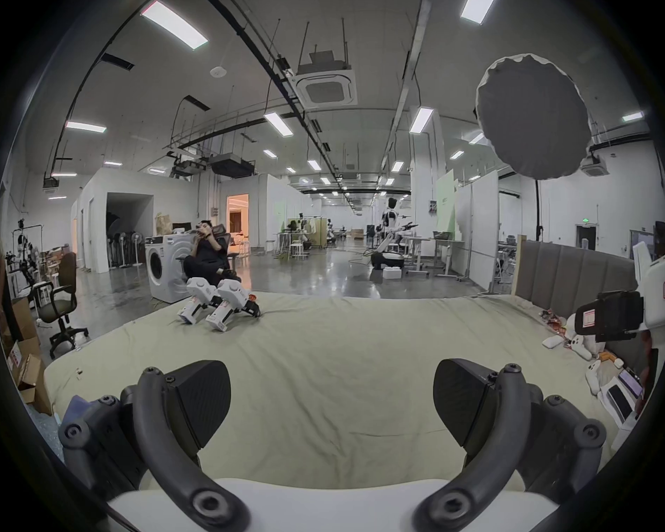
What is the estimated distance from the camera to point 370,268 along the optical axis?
4265mm

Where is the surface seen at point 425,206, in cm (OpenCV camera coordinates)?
(271.8, -173.6, 527.7)

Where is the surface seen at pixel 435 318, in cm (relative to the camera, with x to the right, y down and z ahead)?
(42.9, 22.0, 74.1)

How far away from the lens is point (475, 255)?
9.120 ft

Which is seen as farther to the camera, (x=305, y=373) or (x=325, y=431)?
(x=305, y=373)

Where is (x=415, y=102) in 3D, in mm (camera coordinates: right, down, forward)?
(2299, -4501, 3936)

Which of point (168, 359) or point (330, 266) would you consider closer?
point (168, 359)

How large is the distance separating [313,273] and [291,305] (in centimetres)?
304.5

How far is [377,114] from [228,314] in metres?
6.695

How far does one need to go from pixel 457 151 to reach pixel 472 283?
5157mm

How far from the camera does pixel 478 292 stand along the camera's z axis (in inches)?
94.54

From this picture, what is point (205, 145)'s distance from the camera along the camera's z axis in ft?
17.237

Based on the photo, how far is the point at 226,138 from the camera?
539.7 centimetres

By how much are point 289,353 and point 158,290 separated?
2.500 m

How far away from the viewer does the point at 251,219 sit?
6.591m

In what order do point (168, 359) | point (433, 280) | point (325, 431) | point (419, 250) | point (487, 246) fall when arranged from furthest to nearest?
point (419, 250) > point (433, 280) > point (487, 246) > point (168, 359) > point (325, 431)

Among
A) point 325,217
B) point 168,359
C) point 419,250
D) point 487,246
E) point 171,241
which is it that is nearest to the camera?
point 168,359

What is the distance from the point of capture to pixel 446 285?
115.90 inches

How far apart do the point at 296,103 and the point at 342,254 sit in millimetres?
4281

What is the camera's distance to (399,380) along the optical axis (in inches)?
16.35

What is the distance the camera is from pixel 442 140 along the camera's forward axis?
15.866ft

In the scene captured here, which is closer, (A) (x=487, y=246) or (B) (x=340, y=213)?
(A) (x=487, y=246)

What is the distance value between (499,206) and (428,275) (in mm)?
1937
